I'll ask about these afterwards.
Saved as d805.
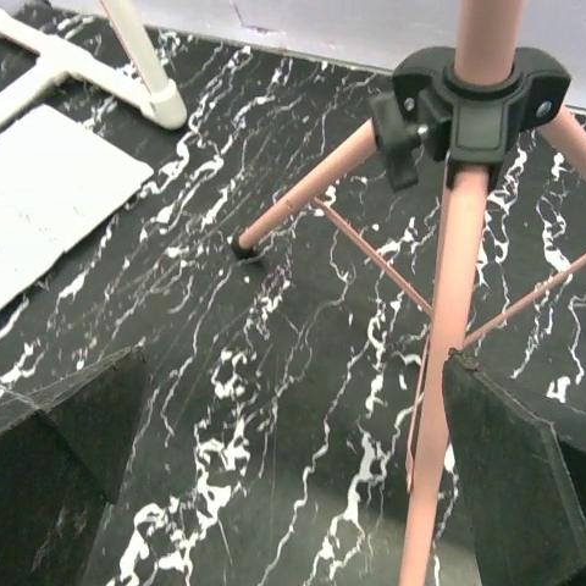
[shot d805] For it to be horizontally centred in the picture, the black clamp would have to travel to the left.
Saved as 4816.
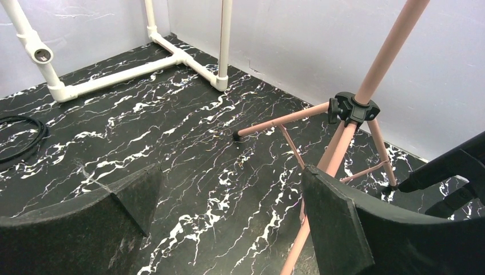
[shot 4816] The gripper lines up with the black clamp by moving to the right.
